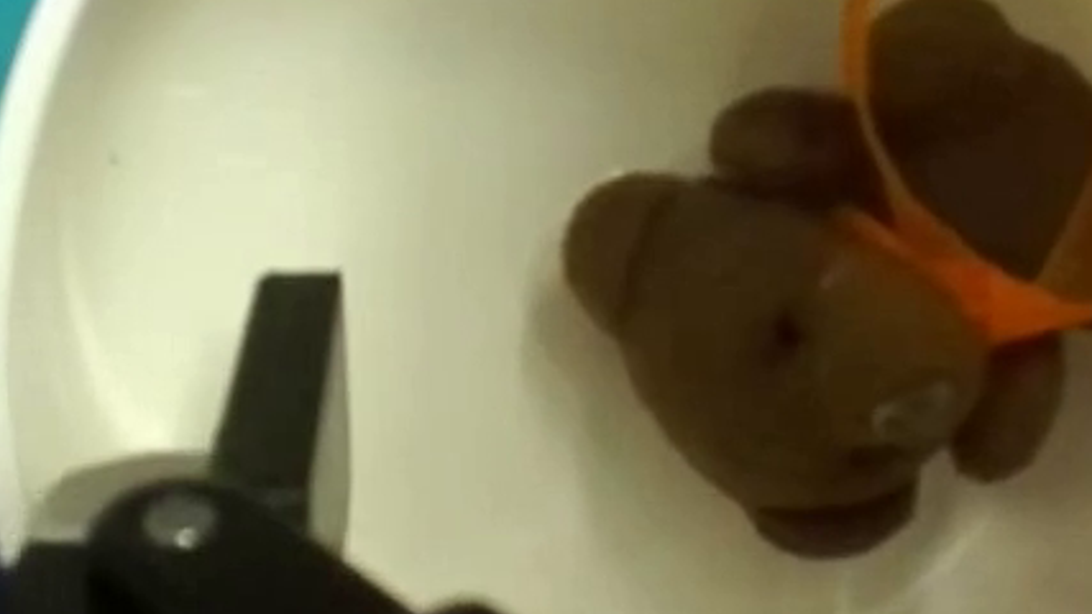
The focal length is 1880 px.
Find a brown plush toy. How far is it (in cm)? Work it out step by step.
Pixel: (811, 372)
Endpoints: (565, 251), (980, 477)
Size in the image = √((980 − 565)² + (477 − 251)²) = 473 px
True size ≈ 4.6 cm
Distance = focal length × true size ÷ size in the image = 1880 × 4.6 ÷ 473 = 18.3 cm
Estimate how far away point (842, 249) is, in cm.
17.5
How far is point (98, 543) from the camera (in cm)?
11.2
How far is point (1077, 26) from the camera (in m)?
0.17
